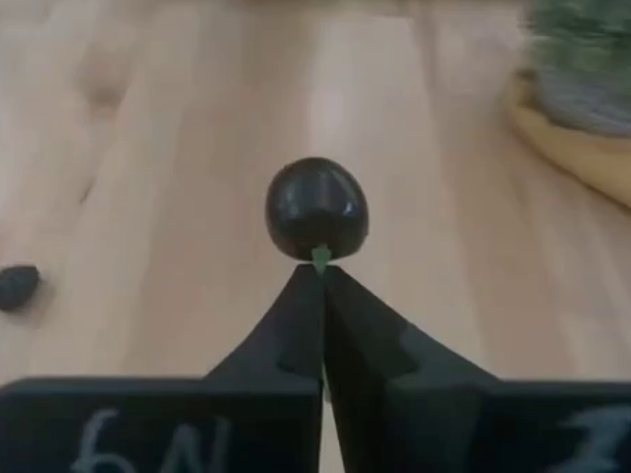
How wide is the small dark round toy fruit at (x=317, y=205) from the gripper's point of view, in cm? 2.6 centimetres
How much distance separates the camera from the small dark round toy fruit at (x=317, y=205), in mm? 111 millimetres
